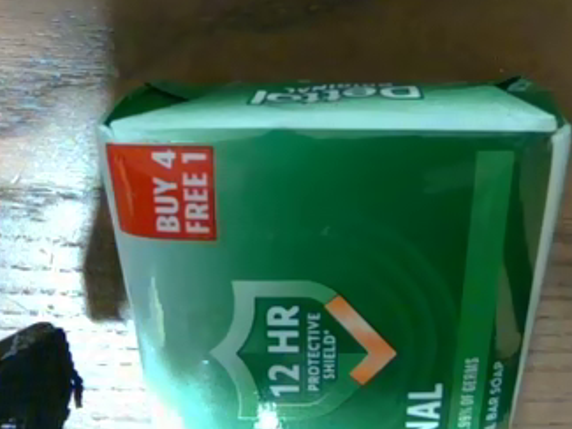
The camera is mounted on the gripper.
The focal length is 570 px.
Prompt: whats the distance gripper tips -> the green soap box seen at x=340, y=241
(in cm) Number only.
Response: 3.8

